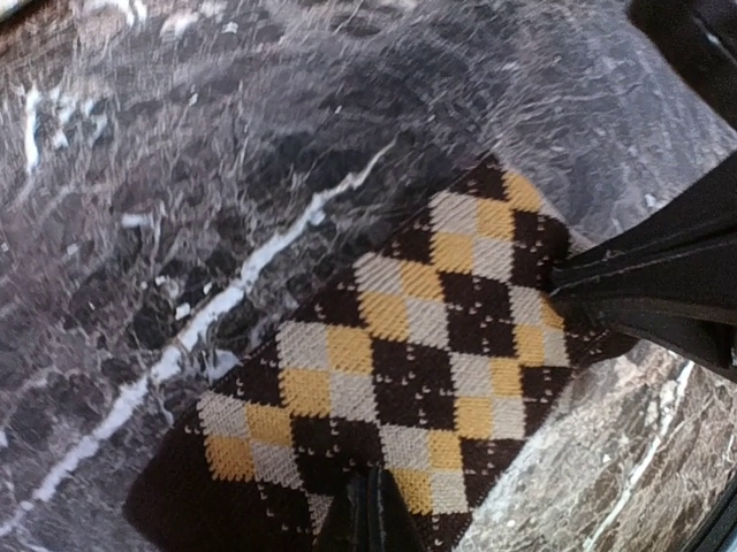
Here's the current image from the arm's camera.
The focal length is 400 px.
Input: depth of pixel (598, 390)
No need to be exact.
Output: around 13 cm
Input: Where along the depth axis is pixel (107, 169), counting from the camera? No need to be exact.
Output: around 11 cm
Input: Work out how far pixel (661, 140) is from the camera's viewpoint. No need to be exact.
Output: around 15 cm
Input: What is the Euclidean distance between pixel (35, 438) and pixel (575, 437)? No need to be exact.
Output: around 19 cm
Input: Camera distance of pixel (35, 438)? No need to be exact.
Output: around 9 cm
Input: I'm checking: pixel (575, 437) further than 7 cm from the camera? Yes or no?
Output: yes
